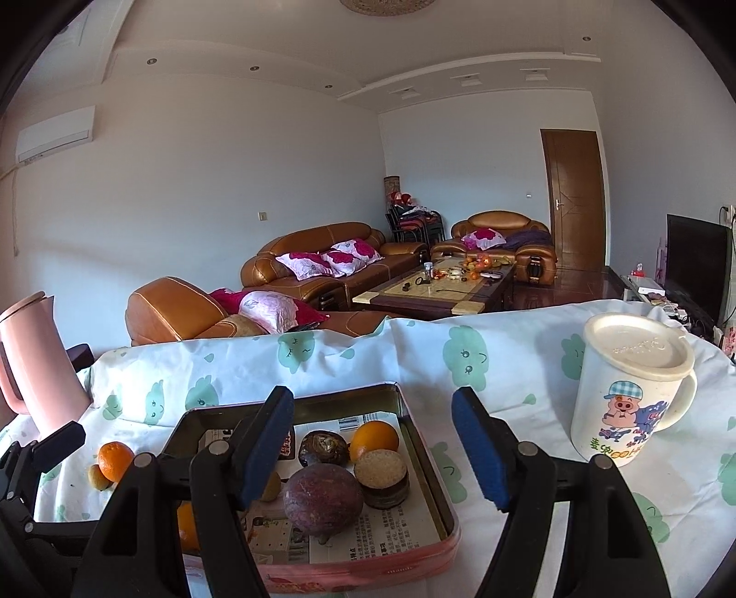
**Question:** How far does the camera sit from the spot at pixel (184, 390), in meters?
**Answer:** Depth: 0.267m.

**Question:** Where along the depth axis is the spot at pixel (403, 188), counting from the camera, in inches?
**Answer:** It's 169.9in away.

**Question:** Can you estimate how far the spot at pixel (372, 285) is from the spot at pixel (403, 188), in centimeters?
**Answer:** About 254.2cm.

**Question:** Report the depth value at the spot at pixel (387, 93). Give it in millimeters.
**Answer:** It's roughly 3161mm from the lens.

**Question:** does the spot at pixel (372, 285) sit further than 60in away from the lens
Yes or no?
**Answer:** Yes

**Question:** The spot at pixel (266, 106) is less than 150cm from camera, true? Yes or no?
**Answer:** No

